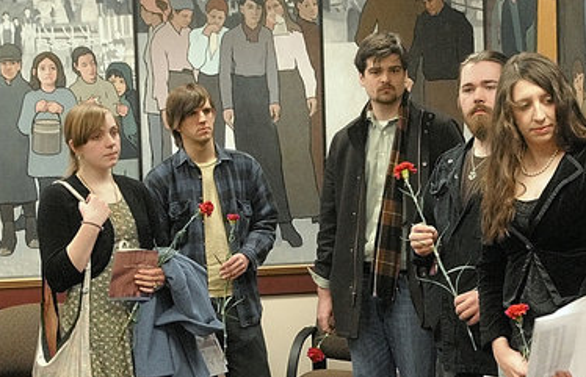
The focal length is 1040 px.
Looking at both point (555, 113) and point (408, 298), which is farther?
point (408, 298)

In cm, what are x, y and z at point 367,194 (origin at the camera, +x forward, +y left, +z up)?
(397, -28, -2)

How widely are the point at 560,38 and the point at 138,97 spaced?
2093 millimetres

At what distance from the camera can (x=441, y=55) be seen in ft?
18.0

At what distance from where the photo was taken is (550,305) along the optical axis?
260 cm

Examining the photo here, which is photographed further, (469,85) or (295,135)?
(295,135)

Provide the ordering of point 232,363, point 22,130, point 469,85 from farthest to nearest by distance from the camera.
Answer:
point 22,130 → point 232,363 → point 469,85

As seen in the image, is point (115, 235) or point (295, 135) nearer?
point (115, 235)

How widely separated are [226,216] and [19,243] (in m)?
1.56

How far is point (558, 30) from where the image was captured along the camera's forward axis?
4515 millimetres

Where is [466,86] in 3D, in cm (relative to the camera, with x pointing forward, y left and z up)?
(333, -55, 33)

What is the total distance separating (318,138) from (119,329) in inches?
86.1

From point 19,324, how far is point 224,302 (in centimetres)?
138

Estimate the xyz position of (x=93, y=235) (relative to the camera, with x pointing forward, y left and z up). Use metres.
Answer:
(3.32, 0.63, -0.15)

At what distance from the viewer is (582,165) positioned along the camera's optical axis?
263cm

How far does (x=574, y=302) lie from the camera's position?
226 cm

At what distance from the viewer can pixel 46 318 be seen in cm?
340

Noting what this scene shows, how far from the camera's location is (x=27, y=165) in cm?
519

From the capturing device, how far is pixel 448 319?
3.37 m

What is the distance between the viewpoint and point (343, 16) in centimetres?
540

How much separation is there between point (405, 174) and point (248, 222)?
3.53 feet

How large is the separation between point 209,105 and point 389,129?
2.31ft

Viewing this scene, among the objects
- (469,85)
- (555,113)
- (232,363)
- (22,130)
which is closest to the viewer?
(555,113)
